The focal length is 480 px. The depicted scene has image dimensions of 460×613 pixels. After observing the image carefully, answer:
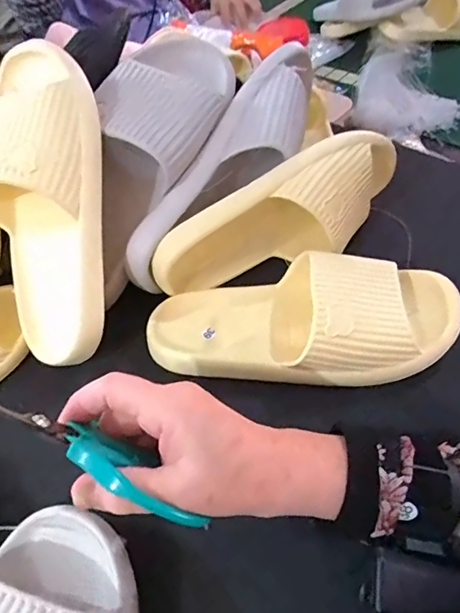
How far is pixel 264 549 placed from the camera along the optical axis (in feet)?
0.965

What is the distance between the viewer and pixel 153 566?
0.980ft

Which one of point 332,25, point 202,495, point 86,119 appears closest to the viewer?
point 202,495

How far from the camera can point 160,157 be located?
1.243 feet

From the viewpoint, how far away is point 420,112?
0.832 meters

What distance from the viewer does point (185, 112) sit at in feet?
1.270

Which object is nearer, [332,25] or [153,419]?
[153,419]

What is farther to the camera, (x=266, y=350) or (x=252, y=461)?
(x=266, y=350)

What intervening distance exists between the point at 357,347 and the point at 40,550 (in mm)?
252

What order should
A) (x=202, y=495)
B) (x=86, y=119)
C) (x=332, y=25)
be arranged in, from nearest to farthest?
1. (x=202, y=495)
2. (x=86, y=119)
3. (x=332, y=25)

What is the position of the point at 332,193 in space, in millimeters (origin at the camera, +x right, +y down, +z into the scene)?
(88, -97, 409)

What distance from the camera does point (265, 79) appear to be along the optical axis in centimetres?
43.3

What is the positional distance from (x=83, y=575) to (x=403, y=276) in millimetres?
327

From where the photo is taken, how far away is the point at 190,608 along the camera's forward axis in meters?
0.287

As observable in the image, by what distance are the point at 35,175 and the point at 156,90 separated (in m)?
0.129

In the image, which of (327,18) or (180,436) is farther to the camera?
(327,18)

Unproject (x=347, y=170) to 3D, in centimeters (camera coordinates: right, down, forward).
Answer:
(10.2, -11.8, 41.7)

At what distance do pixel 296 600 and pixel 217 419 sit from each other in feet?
0.399

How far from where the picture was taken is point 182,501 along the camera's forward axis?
0.241 metres

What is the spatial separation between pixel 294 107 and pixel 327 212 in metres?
0.105

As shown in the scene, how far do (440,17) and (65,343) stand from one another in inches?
44.30

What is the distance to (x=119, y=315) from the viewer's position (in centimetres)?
44.3

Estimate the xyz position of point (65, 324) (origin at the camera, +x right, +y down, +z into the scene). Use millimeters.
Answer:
(-133, 15, 387)
